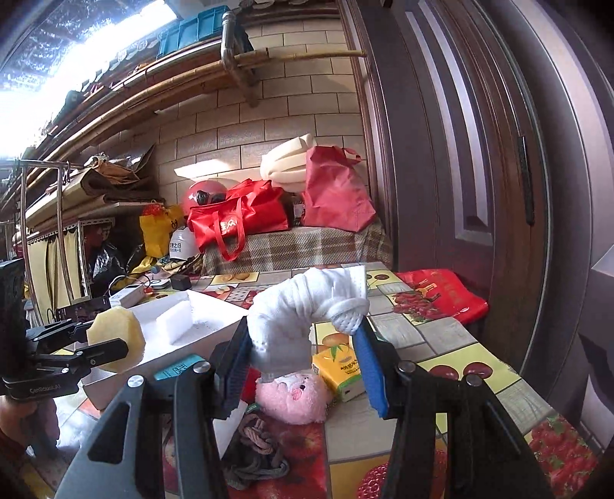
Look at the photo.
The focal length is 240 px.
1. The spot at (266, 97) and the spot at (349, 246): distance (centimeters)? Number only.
96.6
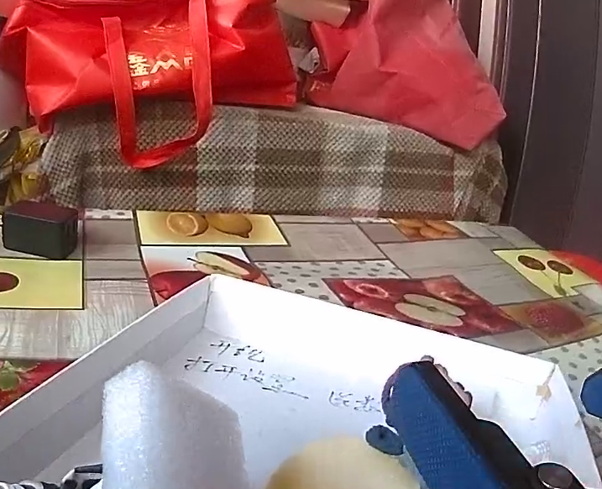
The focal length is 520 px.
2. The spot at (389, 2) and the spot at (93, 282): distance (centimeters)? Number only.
58.8
